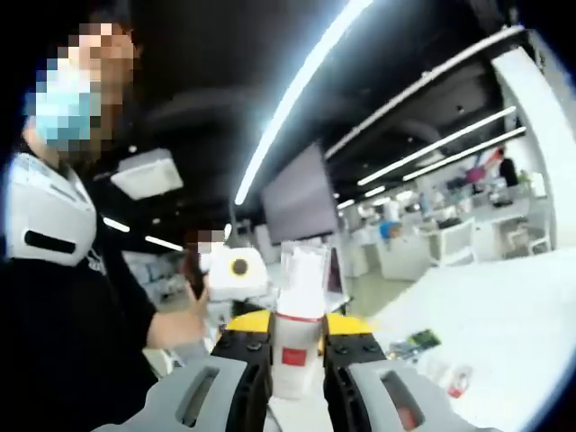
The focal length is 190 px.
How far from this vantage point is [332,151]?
145.89 inches

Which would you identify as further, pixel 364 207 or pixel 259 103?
pixel 364 207

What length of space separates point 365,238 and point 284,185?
9.630 ft

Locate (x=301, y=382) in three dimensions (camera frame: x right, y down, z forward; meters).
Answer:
(0.001, 0.102, 0.093)

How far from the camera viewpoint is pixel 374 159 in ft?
14.47

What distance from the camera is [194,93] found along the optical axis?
4.919ft

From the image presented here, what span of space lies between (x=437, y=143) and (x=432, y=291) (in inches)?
186.99

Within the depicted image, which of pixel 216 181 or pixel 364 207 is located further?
pixel 364 207

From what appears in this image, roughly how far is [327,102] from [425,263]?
2.74 m

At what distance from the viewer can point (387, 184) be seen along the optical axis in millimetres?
5525

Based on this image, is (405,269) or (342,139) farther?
(342,139)

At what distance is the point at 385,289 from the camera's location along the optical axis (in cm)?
270.2

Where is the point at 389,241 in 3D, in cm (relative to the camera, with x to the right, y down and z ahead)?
(144.0, 26.6, 282.9)

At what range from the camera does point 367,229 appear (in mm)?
3487

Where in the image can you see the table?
(503, 306)

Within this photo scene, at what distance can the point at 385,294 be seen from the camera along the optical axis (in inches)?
97.96

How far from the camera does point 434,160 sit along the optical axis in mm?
4372

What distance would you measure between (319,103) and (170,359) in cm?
336.3
